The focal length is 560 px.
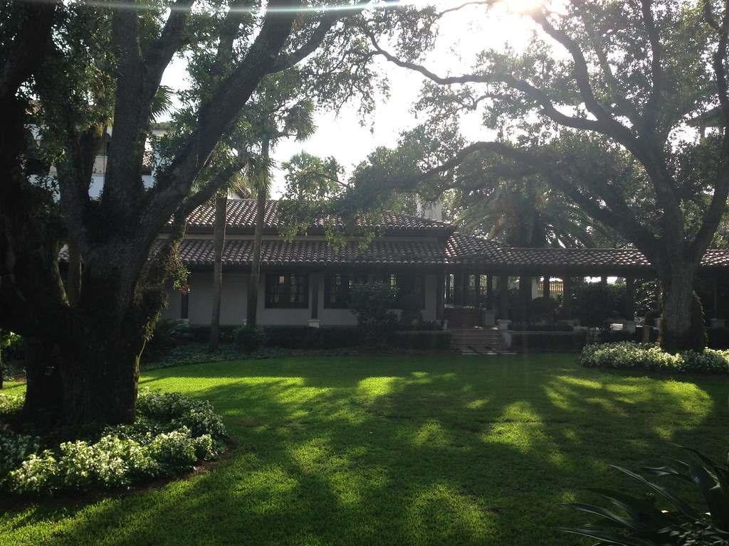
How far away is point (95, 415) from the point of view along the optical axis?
22.4 ft

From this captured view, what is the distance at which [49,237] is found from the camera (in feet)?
22.0

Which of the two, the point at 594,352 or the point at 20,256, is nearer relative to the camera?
the point at 20,256

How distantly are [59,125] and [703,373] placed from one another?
1500 cm

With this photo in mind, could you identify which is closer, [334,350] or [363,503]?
[363,503]

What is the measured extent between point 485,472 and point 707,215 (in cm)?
1304

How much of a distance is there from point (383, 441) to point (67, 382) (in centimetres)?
406

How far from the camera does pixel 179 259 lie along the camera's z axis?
8625mm

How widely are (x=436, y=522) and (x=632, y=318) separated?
20082 mm

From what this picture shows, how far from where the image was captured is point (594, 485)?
560 centimetres

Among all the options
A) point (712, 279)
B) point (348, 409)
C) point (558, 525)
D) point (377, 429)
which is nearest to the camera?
point (558, 525)

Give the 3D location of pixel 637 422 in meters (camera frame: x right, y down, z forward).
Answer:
(4.22, 2.32, 8.59)

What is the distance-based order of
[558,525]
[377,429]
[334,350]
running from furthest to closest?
[334,350]
[377,429]
[558,525]

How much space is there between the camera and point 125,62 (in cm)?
737

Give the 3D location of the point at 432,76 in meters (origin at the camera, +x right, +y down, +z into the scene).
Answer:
(1.94, -5.61, 15.84)

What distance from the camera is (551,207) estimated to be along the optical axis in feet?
93.6

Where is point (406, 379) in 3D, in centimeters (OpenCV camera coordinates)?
(100, 255, 1333)

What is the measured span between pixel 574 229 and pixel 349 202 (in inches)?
707

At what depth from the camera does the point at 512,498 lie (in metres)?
5.32

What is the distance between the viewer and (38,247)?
6445 mm

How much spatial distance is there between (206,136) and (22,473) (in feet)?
14.1

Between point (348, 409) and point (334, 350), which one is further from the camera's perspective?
point (334, 350)

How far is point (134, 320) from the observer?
7.15m
